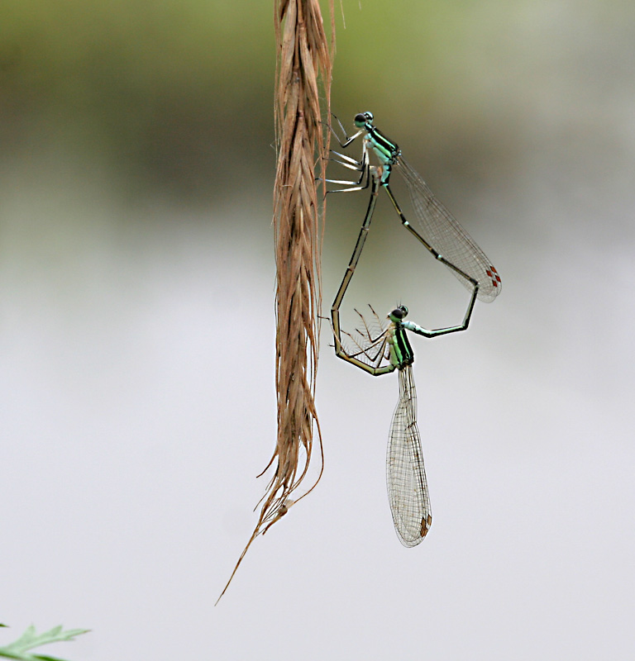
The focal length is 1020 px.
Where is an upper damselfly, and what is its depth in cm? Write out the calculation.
Position in the image: (422, 205)
Opposite edges: (338, 121), (497, 294)
Span in the image = sqrt((497 - 338)^2 + (294 - 121)^2) = 235 px
Physical span ≈ 2.4 cm
Distance = focal length * physical span / span in the image = 1020 * 2.4 / 235 = 10.4 cm
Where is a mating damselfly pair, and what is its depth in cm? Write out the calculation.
Position in the image: (393, 334)
Opposite edges: (370, 112), (412, 545)
Span in the image = sqrt((412 - 370)^2 + (545 - 112)^2) = 435 px
Physical span ≈ 4.4 cm
Distance = focal length * physical span / span in the image = 1020 * 4.4 / 435 = 10.3 cm
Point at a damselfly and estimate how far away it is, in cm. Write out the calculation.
Position in the image: (384, 360)
Opposite edges: (370, 165), (413, 545)
Span in the image = sqrt((413 - 370)^2 + (545 - 165)^2) = 382 px
Physical span ≈ 3.8 cm
Distance = focal length * physical span / span in the image = 1020 * 3.8 / 382 = 10.1 cm
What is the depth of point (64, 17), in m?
0.134
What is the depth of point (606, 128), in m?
0.133
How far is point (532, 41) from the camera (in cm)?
13.1
